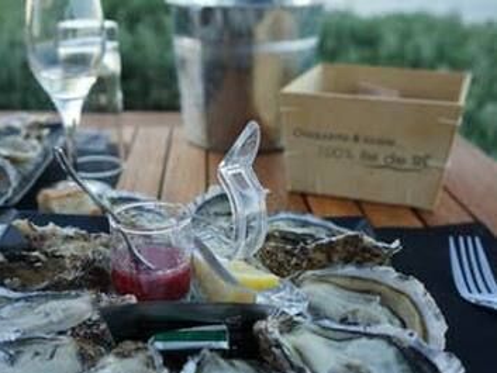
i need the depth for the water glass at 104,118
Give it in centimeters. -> About 97 centimeters.
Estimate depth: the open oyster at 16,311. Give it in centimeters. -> About 59 centimeters.
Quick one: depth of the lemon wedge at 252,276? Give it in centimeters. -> About 59 centimeters.
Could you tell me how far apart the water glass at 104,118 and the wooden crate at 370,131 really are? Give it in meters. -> About 0.26 meters.
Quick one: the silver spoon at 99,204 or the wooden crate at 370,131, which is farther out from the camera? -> The wooden crate.
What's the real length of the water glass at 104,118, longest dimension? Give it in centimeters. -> About 13 centimeters.
